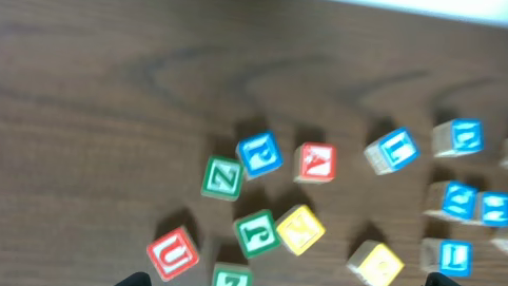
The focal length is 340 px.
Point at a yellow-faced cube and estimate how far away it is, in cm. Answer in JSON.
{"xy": [300, 229], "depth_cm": 28.5}
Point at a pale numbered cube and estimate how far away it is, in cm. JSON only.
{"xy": [373, 262], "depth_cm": 29.4}
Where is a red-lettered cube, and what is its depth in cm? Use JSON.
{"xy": [172, 250], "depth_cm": 26.3}
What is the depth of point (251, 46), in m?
0.326
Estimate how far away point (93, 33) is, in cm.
29.9
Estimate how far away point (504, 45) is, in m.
0.385
